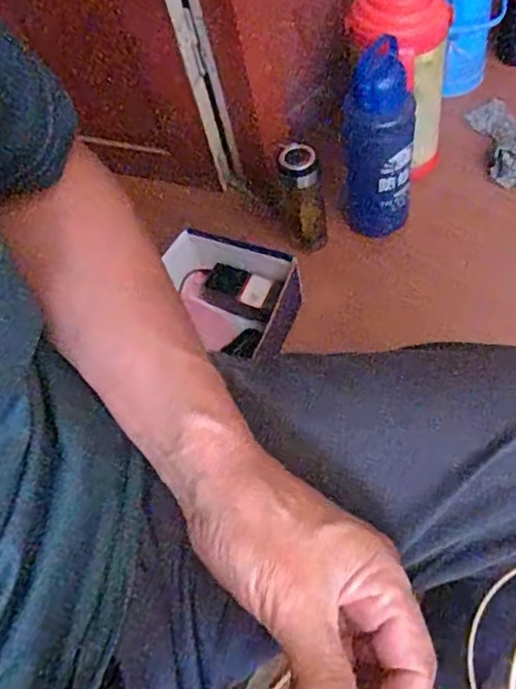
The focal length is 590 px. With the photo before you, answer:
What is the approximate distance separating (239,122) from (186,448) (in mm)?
713

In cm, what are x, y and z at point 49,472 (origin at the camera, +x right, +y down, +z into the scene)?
(-9.7, 5.9, 29.8)

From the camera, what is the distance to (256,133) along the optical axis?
2.955 ft

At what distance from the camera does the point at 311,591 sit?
0.900 feet

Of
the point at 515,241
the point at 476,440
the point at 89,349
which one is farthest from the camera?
the point at 515,241

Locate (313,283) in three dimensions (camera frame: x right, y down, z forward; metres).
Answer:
(0.100, -0.109, 1.024)

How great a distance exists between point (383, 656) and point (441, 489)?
80 millimetres

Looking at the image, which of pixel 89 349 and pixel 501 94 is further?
pixel 501 94

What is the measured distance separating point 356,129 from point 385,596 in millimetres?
671

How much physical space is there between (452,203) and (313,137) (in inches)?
10.99

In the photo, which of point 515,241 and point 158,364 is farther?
point 515,241

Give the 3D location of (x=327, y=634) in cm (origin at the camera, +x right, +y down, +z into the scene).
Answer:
(3.2, 12.7, 27.3)

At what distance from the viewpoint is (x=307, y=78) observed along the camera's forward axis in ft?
2.759

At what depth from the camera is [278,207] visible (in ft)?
3.255

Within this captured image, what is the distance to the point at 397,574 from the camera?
0.287 meters

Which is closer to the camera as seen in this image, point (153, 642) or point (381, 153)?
point (153, 642)

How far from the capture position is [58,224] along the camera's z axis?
346mm

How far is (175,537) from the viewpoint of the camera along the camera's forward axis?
357 millimetres

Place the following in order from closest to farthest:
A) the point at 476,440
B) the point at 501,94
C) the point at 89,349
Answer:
the point at 476,440, the point at 89,349, the point at 501,94

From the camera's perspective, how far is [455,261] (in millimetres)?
941

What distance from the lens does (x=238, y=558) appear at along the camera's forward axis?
283mm

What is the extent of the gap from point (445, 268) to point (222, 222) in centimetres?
40.7

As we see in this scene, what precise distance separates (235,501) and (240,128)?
744mm
